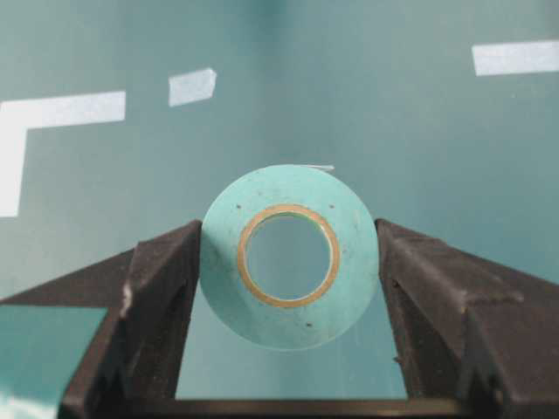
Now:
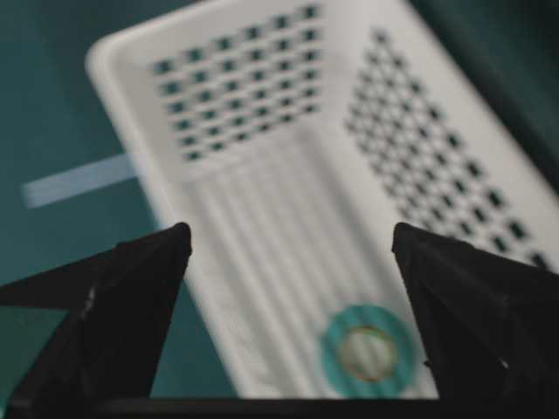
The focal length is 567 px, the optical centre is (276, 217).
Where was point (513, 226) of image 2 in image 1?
out of view
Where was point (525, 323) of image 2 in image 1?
on the gripper
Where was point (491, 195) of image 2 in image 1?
out of view
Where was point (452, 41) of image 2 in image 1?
out of view
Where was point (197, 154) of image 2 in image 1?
out of view
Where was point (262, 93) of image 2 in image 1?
out of view
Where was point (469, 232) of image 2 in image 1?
out of view
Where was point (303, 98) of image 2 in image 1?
out of view
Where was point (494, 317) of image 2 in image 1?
on the gripper
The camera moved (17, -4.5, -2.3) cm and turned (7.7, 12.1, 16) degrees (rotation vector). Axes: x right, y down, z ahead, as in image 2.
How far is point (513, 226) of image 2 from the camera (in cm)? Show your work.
Match in image 1: out of view, so can't triangulate
Depth by eye ≈ 24.0 cm
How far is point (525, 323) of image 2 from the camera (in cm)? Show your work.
Match in image 1: it moves with the camera, so can't triangulate
Depth by eye ≈ 8.6 cm
